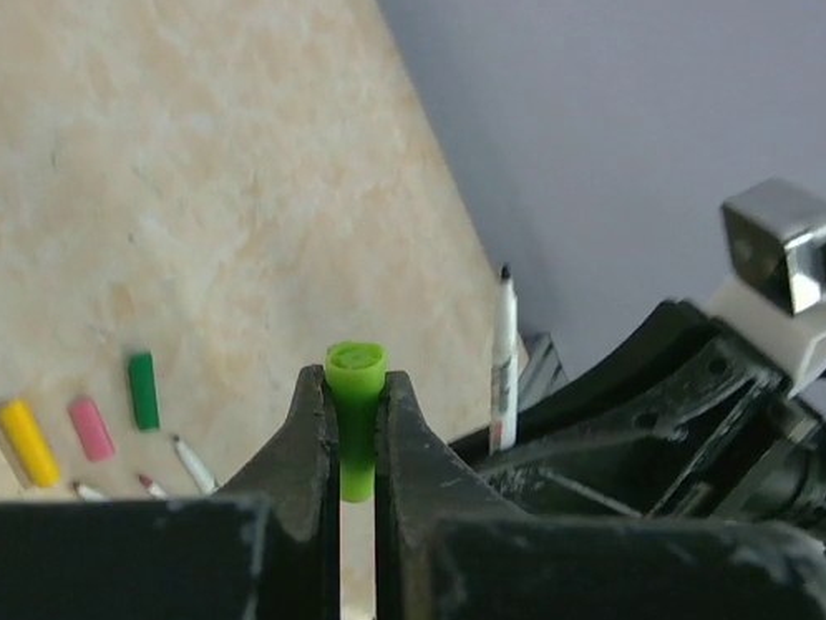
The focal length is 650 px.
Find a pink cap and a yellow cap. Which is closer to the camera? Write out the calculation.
Pink cap: pixel (83, 413), depth ≈ 31.7 cm
Yellow cap: pixel (17, 421), depth ≈ 28.8 cm
Comparison: 28.8 < 31.7
Answer: yellow cap
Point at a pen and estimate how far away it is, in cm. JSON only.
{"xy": [505, 347], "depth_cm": 24.3}
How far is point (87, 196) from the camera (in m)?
0.35
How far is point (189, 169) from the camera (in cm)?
41.3
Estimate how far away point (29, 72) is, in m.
0.34
